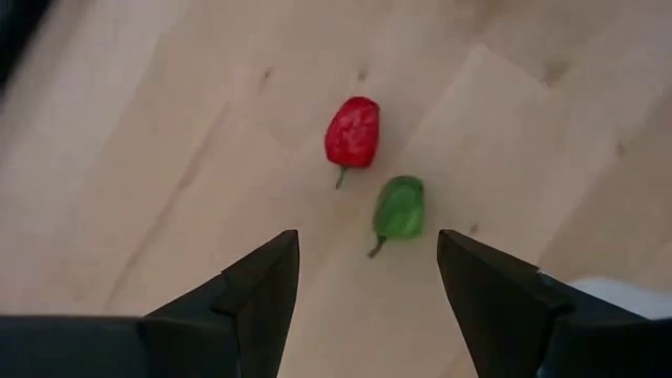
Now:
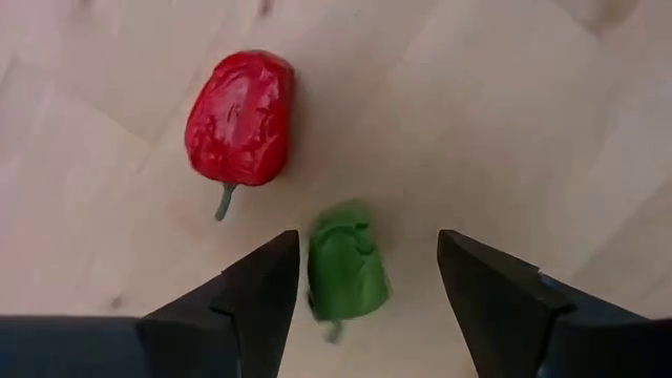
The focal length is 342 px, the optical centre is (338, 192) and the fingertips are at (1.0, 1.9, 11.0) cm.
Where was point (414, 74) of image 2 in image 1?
[445, 109]
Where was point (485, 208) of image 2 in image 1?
[488, 186]
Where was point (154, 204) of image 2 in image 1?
[293, 183]
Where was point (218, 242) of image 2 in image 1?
[330, 204]
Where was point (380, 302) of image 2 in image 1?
[414, 235]
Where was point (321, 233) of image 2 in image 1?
[396, 186]
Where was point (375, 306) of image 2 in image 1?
[410, 236]
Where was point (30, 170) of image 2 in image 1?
[225, 164]
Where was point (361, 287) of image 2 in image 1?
[408, 220]
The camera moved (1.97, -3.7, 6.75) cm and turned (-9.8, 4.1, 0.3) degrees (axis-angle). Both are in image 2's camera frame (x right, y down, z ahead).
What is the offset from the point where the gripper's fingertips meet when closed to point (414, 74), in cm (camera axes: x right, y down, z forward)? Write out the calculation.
In image 1: (445, 109)
Lens distortion: small
With the camera's turn undone = (445, 109) rotated by (9.8, -4.1, -0.3) degrees = (423, 46)
Disparity in y = 46 - 74 = -28 px
Pixels from centre = 46 - 192 = -146 px
Depth = (focal length * move down - pixels from centre * move ahead) / disparity = (342 * (-3.7) - (-146) * 6.75) / (-28) = (-1265.4 - (-985.5)) / (-28) = -279.9 / (-28) = 10.0 cm
Right of the camera = (x - centre x) * depth / focal length = (414 - 338) * 10.0 / 342 = 2.2 cm
Down from the camera = (y - centre y) * depth / focal length = (74 - 192) * 10.0 / 342 = -3.5 cm
Offset = (right, down, depth) - fingertips = (2.2, -3.5, 10.0) - (1.0, 1.9, 11.0) = (1.2, -5.4, -1.0) cm
Between the fingers? no
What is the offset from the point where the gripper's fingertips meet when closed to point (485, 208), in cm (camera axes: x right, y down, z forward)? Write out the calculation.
In image 1: (488, 186)
Lens distortion: small
With the camera's turn undone = (488, 186) rotated by (9.8, -4.1, -0.3) degrees = (462, 127)
Disparity in y = 127 - 208 = -81 px
Pixels from centre = 127 - 192 = -65 px
Depth = (focal length * move down - pixels from centre * move ahead) / disparity = (342 * (-3.7) - (-65) * 6.75) / (-81) = (-1265.4 - (-438.75)) / (-81) = -826.65 / (-81) = 10.2 cm
Right of the camera = (x - centre x) * depth / focal length = (485 - 338) * 10.2 / 342 = 4.4 cm
Down from the camera = (y - centre y) * depth / focal length = (208 - 192) * 10.2 / 342 = 0.5 cm
Offset = (right, down, depth) - fingertips = (4.4, 0.5, 10.2) - (1.0, 1.9, 11.0) = (3.4, -1.4, -0.8) cm
Between the fingers? maybe
